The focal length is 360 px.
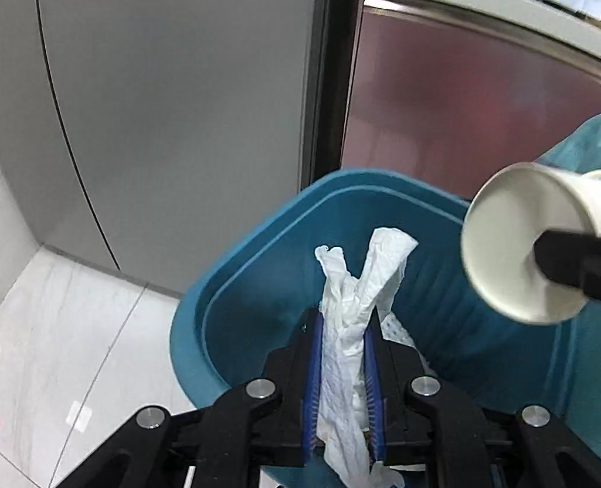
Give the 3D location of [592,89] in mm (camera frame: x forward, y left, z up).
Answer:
(364, -420, 223)

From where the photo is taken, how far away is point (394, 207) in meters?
0.251

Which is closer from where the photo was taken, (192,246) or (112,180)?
(112,180)

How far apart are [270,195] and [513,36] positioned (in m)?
0.456

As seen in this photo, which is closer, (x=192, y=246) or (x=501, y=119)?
(x=501, y=119)

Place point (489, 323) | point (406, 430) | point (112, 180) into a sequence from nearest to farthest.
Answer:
point (406, 430) < point (489, 323) < point (112, 180)

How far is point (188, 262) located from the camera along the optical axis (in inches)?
31.72

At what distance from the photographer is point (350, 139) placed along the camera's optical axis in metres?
0.570

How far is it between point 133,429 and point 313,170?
613 mm

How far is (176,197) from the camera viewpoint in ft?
2.174

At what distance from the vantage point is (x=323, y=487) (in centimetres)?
11.8

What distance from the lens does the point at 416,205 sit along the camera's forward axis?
0.241 meters

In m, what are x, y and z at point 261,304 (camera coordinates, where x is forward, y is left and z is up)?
(0.235, 0.026, -0.040)

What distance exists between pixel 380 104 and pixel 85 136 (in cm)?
55.4

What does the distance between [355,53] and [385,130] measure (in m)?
0.134

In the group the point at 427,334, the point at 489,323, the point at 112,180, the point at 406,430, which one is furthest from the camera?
the point at 112,180

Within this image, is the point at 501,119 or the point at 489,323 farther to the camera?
the point at 501,119

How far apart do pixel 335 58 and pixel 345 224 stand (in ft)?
1.156

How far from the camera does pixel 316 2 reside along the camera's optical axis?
14.88 inches

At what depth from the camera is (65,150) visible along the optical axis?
639 millimetres

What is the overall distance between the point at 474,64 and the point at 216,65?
0.360 meters

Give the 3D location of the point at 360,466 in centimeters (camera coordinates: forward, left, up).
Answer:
(9.7, -1.7, -7.0)

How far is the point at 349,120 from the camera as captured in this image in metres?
0.547
